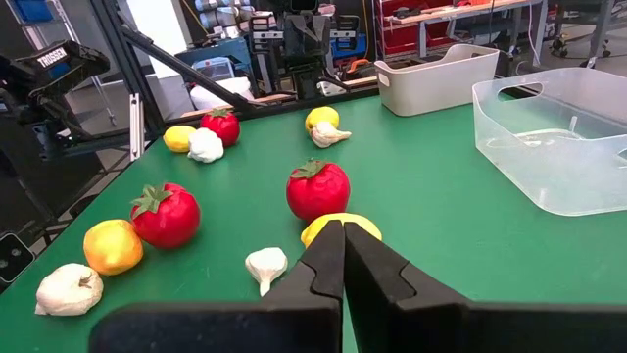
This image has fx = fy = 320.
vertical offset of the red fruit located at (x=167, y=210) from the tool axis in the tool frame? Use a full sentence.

The TCP, moving up or down in the gripper's own frame to center on the red fruit located at (x=167, y=210), needs to go 8.7 centimeters down.

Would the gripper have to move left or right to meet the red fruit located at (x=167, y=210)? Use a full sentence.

Aligning the TCP with the red fruit located at (x=167, y=210) requires a shift to the left.

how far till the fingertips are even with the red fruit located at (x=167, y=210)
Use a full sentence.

The fingertips would come level with the red fruit located at (x=167, y=210) after a forward move of 19.5 centimeters.

